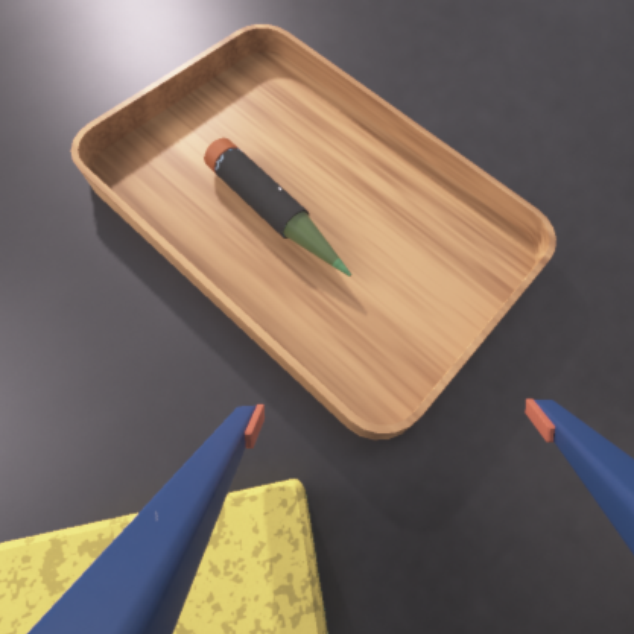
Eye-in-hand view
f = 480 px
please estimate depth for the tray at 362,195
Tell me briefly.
About 23.5 cm.
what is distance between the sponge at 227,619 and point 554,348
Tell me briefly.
16.3 cm
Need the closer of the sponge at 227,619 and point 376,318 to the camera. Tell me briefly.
The sponge at 227,619 is in front.
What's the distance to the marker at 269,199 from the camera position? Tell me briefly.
Roughly 21.5 cm from the viewpoint.
